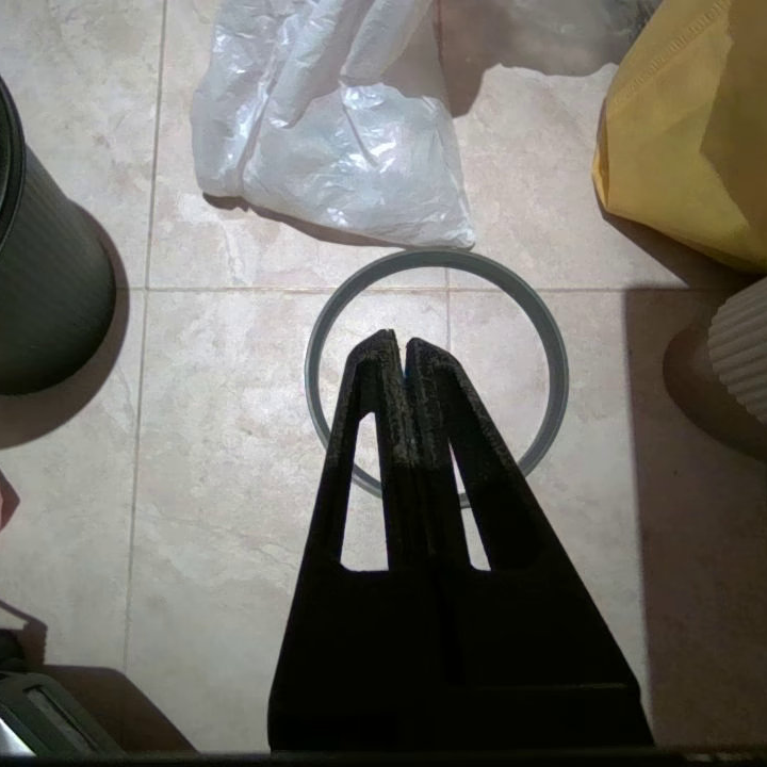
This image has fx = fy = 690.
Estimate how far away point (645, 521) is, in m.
0.647
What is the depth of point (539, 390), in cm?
66.6
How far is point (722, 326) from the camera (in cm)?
56.0
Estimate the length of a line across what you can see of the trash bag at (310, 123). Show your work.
Actual span ≈ 25.2 cm
Endpoints: (192, 123), (451, 123)
Span in pixels = 451 − 192 = 259 px
